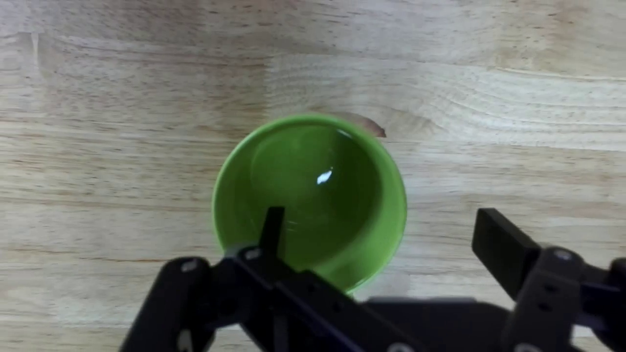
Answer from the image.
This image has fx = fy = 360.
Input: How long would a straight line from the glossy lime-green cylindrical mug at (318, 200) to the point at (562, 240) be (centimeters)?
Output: 18.9 cm
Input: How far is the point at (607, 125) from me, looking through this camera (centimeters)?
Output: 25.2 cm
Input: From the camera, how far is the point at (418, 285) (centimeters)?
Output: 27.3 cm
